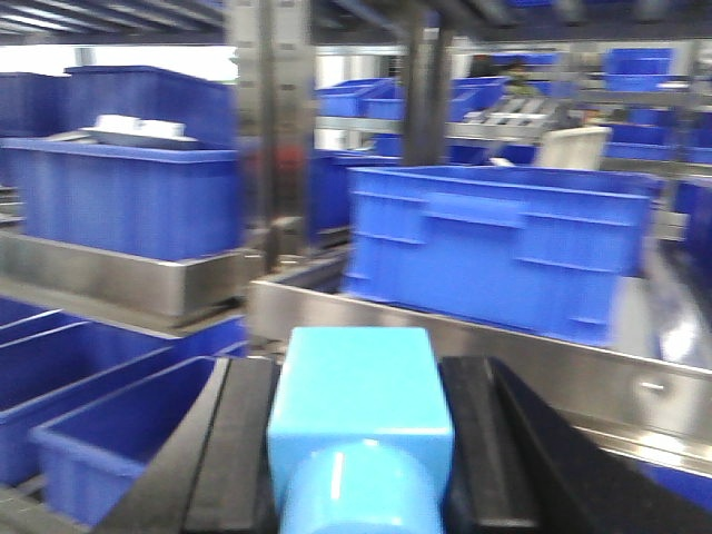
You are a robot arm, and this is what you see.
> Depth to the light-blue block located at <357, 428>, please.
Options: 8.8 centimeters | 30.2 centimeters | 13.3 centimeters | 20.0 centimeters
8.8 centimeters
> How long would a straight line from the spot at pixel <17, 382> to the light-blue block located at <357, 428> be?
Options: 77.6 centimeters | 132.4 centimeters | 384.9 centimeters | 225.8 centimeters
132.4 centimeters
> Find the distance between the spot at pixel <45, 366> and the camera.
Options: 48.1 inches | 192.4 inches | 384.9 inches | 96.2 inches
48.1 inches
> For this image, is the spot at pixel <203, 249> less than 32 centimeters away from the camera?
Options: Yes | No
No
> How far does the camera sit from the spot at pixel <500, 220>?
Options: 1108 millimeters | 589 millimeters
589 millimeters
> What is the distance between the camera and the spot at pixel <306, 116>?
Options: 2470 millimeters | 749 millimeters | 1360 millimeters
749 millimeters
